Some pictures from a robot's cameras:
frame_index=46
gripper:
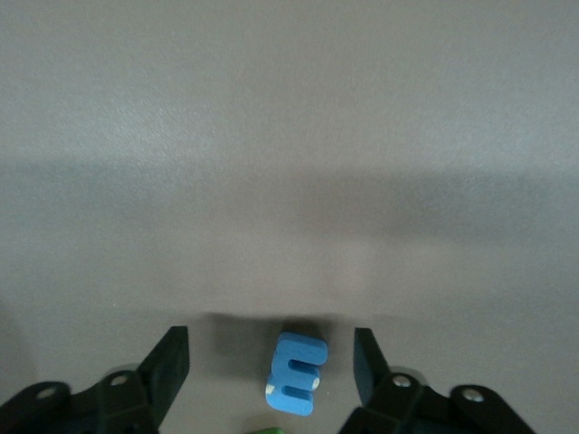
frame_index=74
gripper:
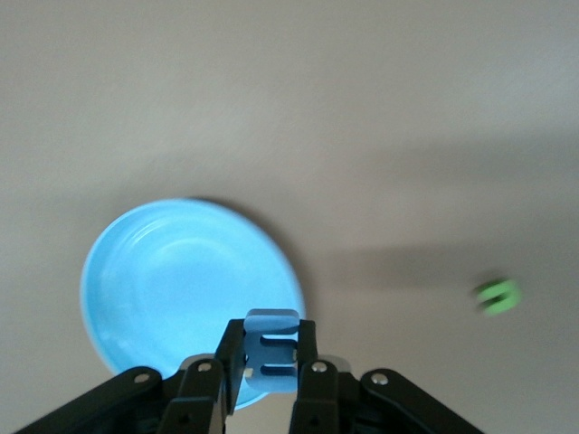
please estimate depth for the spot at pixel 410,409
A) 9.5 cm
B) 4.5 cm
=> A
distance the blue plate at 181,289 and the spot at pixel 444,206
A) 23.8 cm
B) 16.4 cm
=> A
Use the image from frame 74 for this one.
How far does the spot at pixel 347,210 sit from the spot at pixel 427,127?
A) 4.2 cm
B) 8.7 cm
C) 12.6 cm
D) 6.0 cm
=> B
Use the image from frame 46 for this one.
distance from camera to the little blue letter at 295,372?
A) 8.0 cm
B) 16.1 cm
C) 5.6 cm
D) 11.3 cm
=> B
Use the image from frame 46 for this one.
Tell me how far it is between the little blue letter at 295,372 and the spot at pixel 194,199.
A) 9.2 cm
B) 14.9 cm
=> A
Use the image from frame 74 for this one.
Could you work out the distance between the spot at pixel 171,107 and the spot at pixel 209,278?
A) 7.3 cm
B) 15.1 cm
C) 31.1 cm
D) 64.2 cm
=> B
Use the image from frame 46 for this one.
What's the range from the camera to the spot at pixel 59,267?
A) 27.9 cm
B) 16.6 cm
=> B
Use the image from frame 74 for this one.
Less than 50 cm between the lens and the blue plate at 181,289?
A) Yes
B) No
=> A
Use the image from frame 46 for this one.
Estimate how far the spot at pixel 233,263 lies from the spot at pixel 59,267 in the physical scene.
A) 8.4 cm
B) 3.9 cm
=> A
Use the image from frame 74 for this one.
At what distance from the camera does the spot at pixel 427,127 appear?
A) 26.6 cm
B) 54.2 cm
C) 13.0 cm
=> A
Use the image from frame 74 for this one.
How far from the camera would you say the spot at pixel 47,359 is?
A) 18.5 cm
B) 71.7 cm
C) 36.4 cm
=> C
